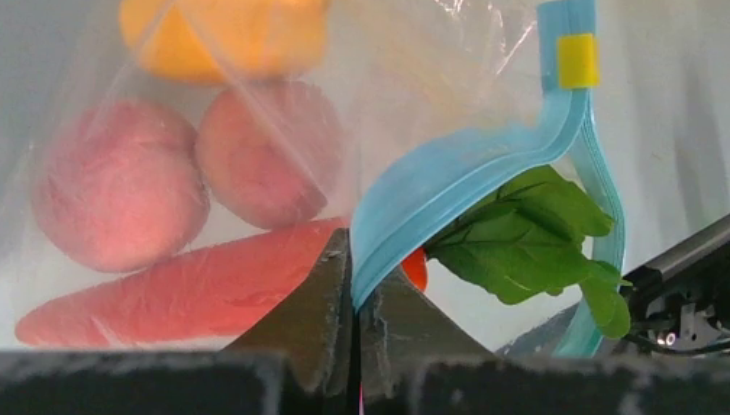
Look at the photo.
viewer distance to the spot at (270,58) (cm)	26.1
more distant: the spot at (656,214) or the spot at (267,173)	spot at (656,214)
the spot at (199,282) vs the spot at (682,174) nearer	spot at (199,282)
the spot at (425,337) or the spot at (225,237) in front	spot at (425,337)
